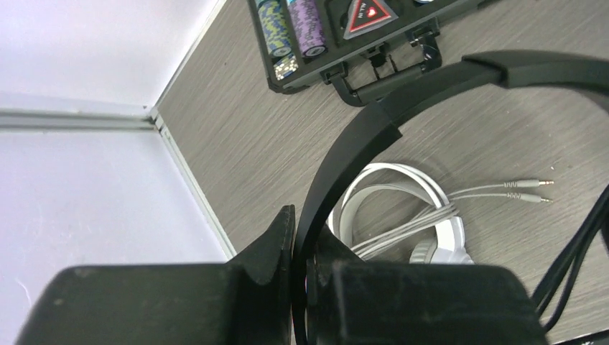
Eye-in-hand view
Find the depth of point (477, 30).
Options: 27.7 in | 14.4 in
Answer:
14.4 in
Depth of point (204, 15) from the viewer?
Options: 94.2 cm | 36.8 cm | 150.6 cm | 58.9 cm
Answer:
58.9 cm
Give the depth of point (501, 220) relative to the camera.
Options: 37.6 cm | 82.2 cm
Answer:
37.6 cm
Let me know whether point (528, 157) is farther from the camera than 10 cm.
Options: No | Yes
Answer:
Yes
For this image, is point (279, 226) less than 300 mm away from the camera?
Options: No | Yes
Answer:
Yes
